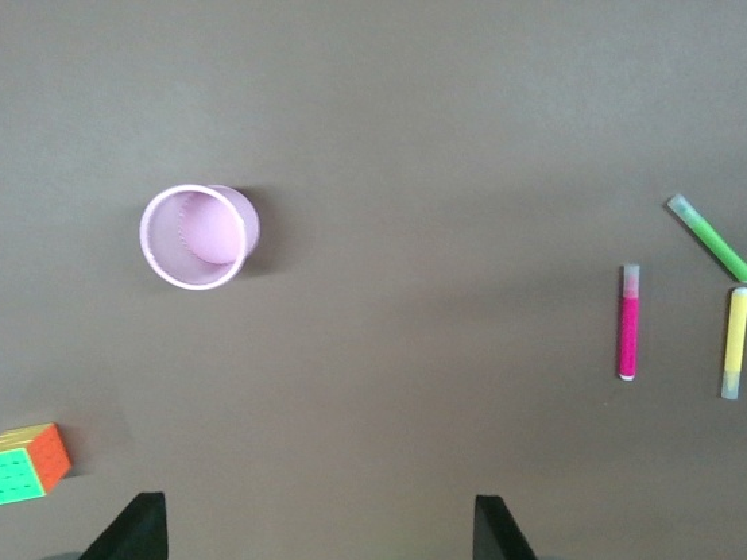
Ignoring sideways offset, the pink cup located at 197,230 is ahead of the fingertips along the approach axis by 377 millimeters.
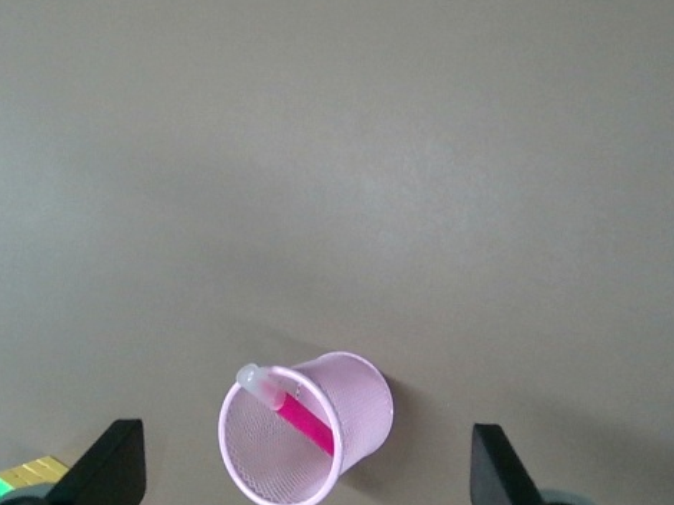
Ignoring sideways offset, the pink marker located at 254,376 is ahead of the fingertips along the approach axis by 174 millimeters.
